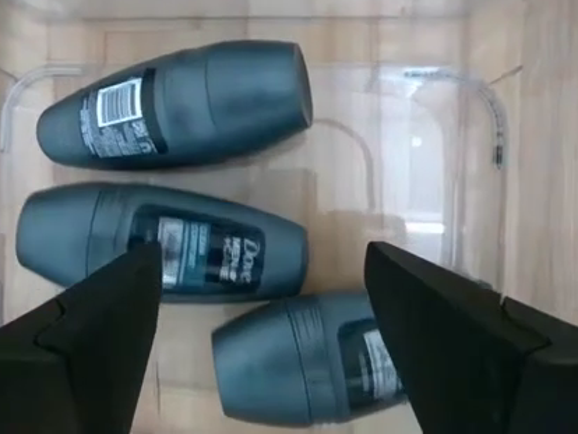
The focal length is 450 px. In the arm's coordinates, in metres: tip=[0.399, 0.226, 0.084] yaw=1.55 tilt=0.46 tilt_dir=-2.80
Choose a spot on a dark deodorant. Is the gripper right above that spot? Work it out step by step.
Dark deodorant: pixel (236, 254)
Spot straight below the gripper: (282, 250)
Offset right in the picture ≈ -0.017 m
Offset up in the picture ≈ -0.001 m
Picture right, in the arm's axes = (cos(yaw), sin(yaw)) = (cos(1.55), sin(1.55)) = (0.021, 1.000)
Picture up, in the arm's axes = (-sin(yaw), cos(yaw)) = (-1.000, 0.021)
Move = offset right · picture right + offset up · picture up = -0.017 · (0.021, 1.000) + (-0.001) · (-1.000, 0.021) = (0.001, -0.017) m
Target = tip + move = (0.399, 0.226) + (0.001, -0.017) = (0.400, 0.209) m
Distance to move = √(0.001² + (-0.017)²) = 0.017 m
Lined up (within 0.02 m)? 0.017 < 0.02, so yes
